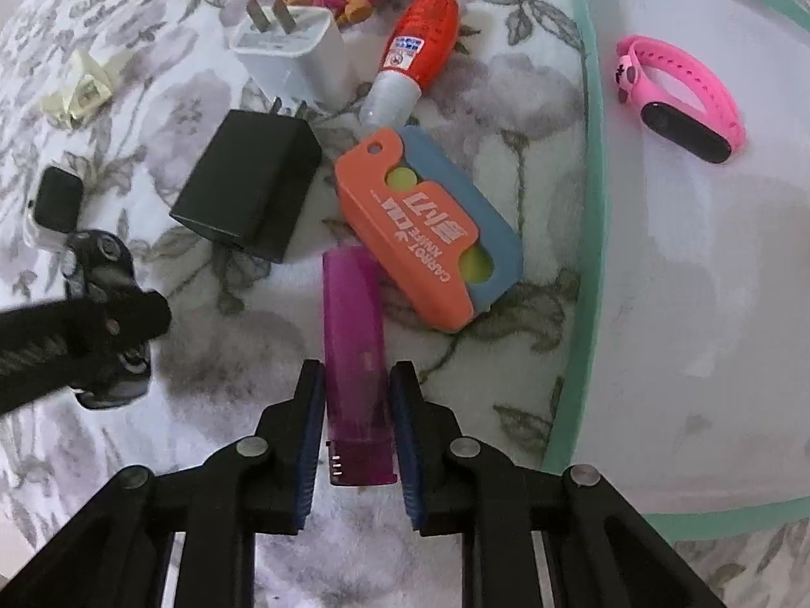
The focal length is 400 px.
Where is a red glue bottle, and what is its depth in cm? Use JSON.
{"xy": [420, 46], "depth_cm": 14.0}
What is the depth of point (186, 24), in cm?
21.2
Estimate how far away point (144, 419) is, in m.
0.154
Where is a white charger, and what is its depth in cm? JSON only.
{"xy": [291, 59], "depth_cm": 13.0}
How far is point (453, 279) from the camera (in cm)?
11.6
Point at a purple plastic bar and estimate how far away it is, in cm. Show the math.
Pixel: (351, 317)
Opposite edges: (326, 369), (386, 364)
Size in pixels = √((386 − 326)² + (369 − 364)²) = 60 px
True size ≈ 1.9 cm
Distance = focal length × true size / size in pixels = 400 × 1.9 / 60 = 12.7 cm
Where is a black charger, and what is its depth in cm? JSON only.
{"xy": [249, 188], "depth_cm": 13.3}
